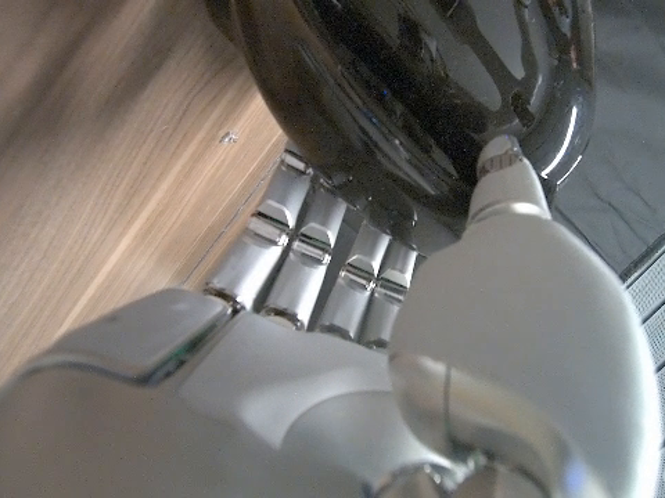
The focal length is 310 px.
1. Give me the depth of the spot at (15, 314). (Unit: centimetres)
23.1 cm.
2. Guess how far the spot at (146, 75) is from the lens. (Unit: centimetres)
I'd estimate 18.2 cm.
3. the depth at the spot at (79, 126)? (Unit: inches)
Roughly 6.7 in.
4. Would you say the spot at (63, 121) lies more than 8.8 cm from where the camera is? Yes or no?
Yes.
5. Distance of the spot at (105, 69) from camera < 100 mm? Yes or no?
No.
